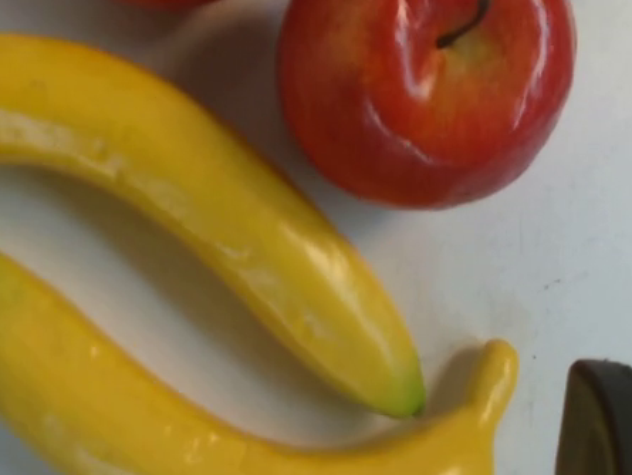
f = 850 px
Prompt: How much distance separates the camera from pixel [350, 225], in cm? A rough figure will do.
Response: 27 cm

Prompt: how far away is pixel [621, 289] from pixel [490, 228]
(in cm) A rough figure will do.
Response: 5 cm

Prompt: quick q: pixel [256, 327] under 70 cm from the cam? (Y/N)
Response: Y

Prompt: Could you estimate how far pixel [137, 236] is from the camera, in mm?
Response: 261 mm

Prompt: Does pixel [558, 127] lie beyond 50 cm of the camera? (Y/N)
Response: N

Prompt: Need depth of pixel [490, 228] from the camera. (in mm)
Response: 272 mm

